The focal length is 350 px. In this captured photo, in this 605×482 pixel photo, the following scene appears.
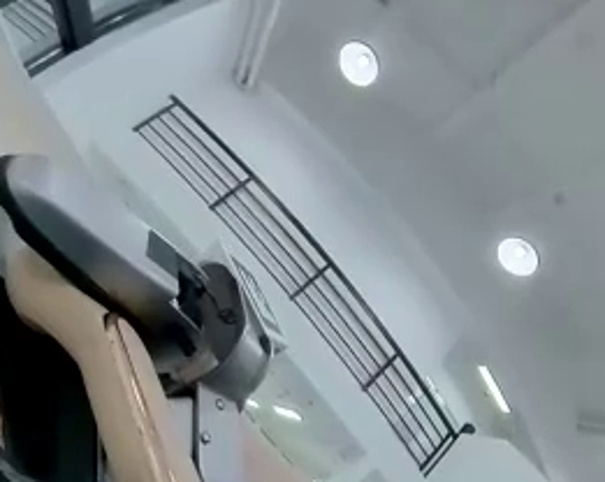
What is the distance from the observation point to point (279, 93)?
5400 mm

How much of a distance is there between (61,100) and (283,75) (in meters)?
3.035

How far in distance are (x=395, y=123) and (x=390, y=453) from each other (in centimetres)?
420.2

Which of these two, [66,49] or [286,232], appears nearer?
[66,49]

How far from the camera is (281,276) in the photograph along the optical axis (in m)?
4.400

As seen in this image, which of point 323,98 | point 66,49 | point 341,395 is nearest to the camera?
point 66,49

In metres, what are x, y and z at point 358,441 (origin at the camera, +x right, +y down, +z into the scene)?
(0.803, 2.363, 3.913)

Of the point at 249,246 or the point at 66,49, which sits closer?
the point at 66,49

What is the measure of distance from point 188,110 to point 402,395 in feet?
15.645

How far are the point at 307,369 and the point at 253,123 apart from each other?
342.1cm

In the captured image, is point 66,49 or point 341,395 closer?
point 66,49

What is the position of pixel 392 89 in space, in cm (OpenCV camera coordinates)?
(117.3, -193.0, 472.7)

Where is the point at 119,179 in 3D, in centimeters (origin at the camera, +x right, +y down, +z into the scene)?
(-224.5, -90.0, 420.7)

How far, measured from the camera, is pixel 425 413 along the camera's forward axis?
4.529 metres

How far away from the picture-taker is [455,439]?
14.695 feet

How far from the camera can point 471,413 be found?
5.638 m

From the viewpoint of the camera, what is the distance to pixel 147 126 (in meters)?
4.493

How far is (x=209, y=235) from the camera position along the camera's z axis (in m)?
4.200

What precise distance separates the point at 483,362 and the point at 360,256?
117.26 inches

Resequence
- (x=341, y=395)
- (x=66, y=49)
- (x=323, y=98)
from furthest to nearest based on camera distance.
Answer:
(x=323, y=98), (x=341, y=395), (x=66, y=49)

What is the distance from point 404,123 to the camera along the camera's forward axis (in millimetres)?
4893

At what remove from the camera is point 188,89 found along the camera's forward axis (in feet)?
16.049

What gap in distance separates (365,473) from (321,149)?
14.468 feet
